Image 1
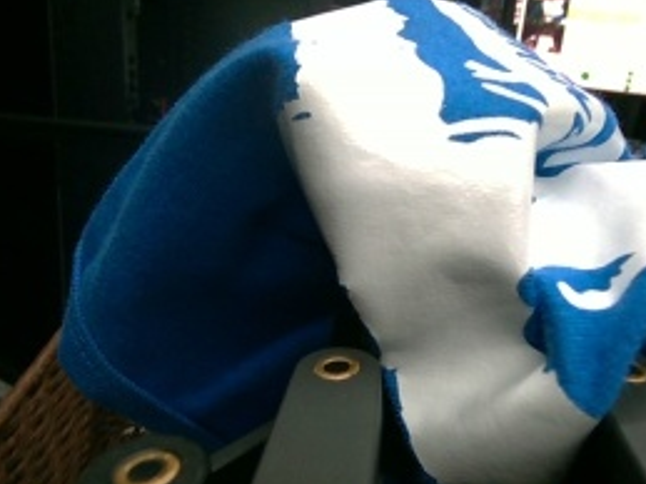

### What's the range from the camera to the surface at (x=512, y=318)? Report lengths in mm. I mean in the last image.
67

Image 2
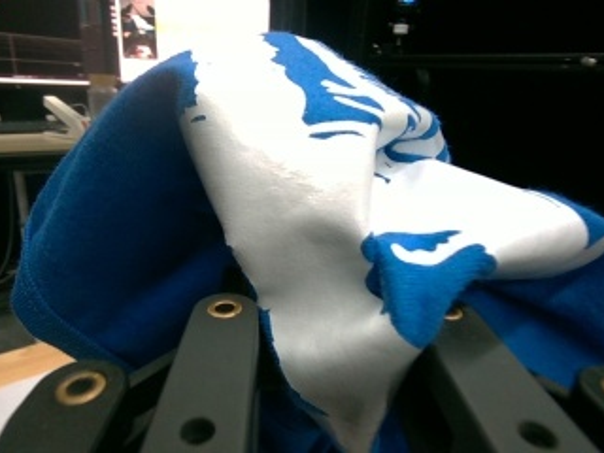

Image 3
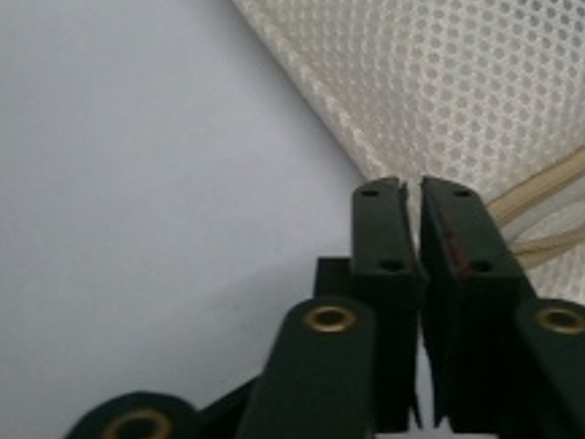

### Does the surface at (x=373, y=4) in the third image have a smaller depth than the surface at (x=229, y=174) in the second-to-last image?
no

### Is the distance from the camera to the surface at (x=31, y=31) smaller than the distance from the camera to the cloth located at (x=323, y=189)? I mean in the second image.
no

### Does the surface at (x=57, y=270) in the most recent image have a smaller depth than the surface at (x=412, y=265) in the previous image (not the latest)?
no

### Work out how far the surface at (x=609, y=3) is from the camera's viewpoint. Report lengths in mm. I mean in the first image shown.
1477

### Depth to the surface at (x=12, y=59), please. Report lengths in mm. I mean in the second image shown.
1185

